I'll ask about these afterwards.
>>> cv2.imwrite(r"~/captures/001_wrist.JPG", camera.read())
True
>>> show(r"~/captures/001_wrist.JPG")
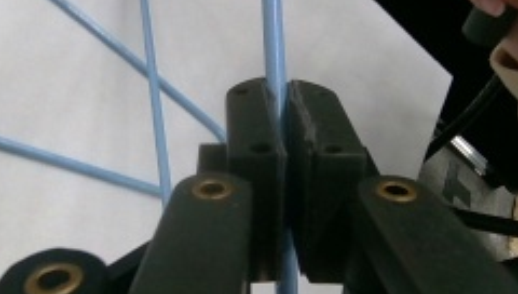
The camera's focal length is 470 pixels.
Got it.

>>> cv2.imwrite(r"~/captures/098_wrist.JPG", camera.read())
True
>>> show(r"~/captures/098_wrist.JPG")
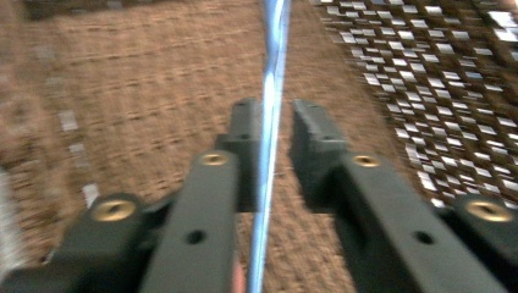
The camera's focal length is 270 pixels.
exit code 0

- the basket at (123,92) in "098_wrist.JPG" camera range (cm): 18.7
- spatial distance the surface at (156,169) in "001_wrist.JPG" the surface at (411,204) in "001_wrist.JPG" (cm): 18.0
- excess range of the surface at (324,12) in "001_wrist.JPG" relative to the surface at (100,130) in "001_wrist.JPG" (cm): 16.2
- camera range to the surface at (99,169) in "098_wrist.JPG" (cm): 16.5
